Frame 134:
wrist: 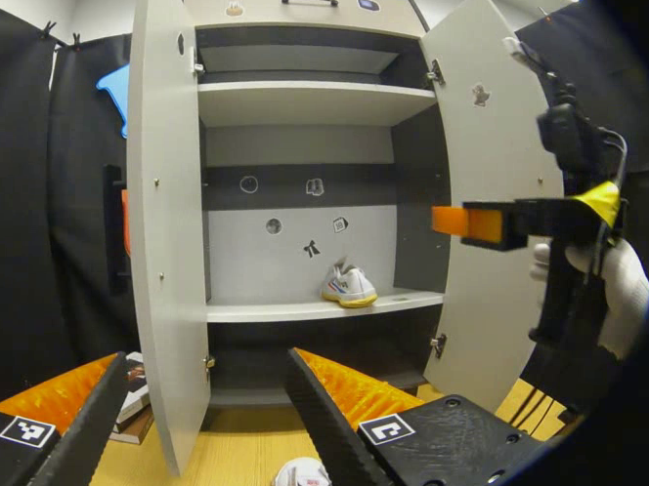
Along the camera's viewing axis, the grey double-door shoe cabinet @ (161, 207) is 24cm out.
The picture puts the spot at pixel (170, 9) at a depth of 24cm.
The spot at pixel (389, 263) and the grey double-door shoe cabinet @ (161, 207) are 66cm apart.
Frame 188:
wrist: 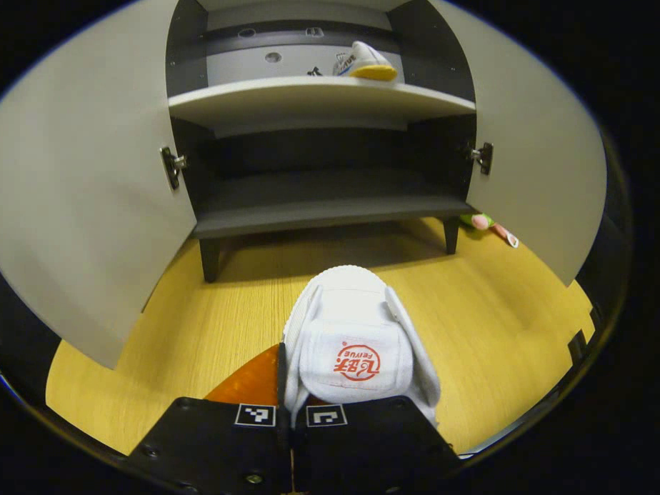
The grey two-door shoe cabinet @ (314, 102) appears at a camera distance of 28cm.
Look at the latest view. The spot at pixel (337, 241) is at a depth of 44cm.
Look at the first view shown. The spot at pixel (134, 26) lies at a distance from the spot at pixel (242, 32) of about 36cm.
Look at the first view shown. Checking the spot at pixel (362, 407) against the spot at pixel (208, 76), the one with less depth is the spot at pixel (362, 407).
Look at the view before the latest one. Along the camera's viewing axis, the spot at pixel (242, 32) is 44cm out.
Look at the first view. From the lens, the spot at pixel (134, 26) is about 17cm away.
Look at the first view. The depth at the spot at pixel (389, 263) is 81cm.
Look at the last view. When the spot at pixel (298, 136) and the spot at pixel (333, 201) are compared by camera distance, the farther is the spot at pixel (298, 136).
